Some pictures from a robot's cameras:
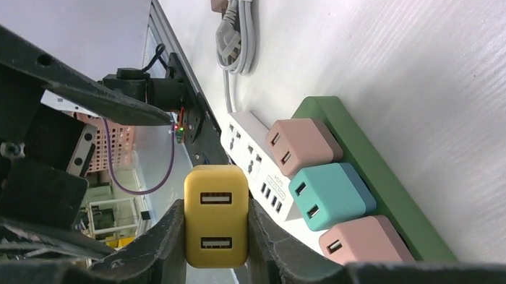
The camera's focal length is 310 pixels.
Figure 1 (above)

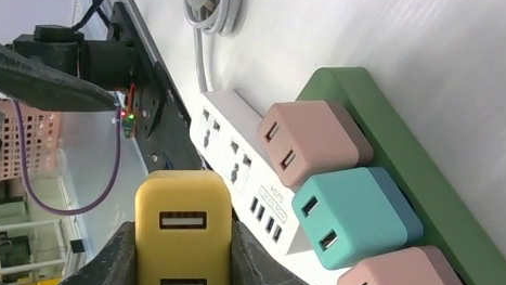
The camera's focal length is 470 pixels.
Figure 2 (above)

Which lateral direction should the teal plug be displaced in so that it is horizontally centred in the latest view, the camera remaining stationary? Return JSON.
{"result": "left"}
